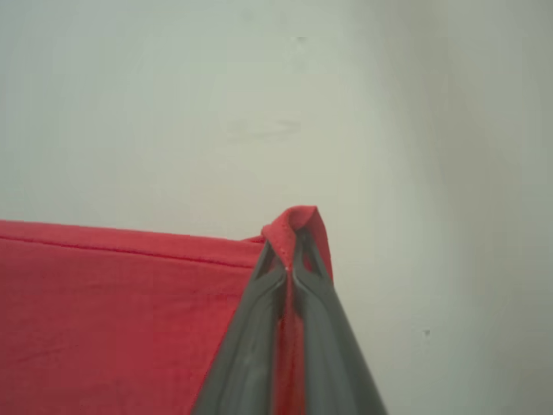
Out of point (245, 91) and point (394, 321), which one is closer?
point (394, 321)

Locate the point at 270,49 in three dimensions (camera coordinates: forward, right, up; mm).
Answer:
(389, -7, 209)

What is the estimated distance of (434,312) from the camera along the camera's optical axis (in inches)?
13.54

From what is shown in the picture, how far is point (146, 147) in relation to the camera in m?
0.40

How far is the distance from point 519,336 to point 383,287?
7.77 inches

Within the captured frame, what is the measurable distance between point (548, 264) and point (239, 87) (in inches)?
18.84

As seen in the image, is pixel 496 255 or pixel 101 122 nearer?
pixel 496 255

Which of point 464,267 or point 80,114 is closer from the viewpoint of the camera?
point 464,267

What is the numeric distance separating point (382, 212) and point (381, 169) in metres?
0.06

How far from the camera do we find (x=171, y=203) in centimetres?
38.6

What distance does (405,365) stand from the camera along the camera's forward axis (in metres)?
0.34

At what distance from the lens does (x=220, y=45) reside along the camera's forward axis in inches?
15.58

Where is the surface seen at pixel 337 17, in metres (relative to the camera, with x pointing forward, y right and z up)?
(0.374, 0.080, 0.247)

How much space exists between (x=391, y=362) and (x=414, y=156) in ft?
0.90

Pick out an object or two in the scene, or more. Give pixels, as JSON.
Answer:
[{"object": "red fabric garment", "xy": [76, 300]}]

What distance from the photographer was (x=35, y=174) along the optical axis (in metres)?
0.41

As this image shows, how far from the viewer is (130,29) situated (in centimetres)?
41.0

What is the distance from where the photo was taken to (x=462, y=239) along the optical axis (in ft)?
1.15
